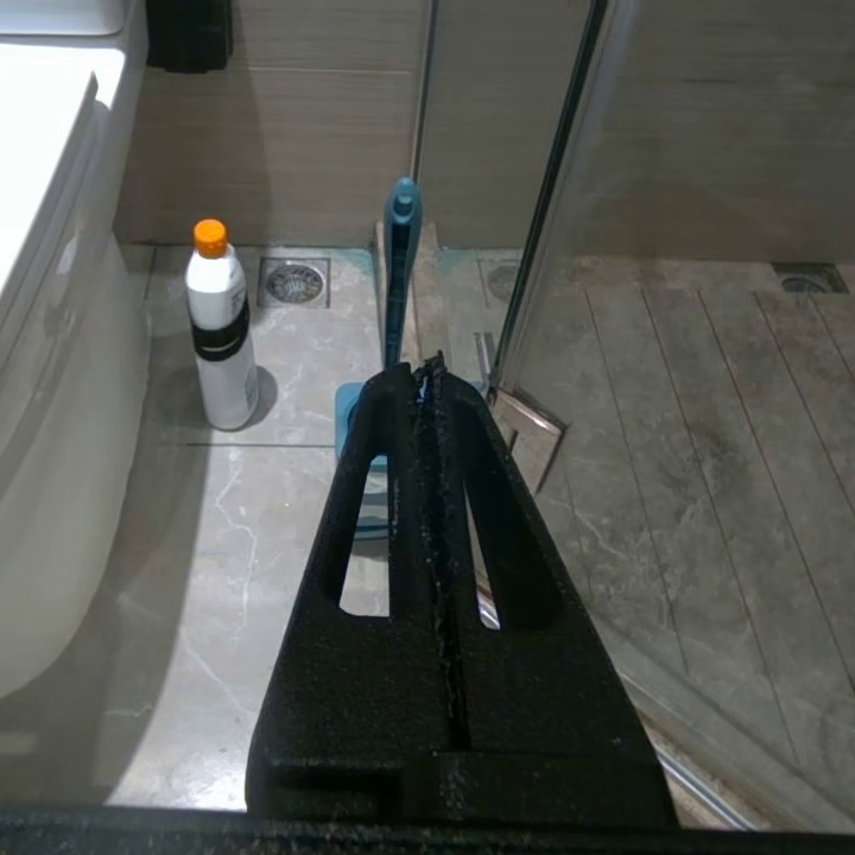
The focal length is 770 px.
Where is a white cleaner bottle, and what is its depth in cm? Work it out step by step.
Position in the image: (215, 274)
Opposite edges: (191, 328), (250, 321)
Span in the image = √((250 - 191)² + (328 - 321)²) = 59 px
Real span ≈ 5.8 cm
Distance from the camera = focal length × real span / span in the image = 770 × 5.8 / 59 = 75.7 cm
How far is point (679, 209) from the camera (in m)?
0.373
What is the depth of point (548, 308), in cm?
45.4
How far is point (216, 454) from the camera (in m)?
0.851
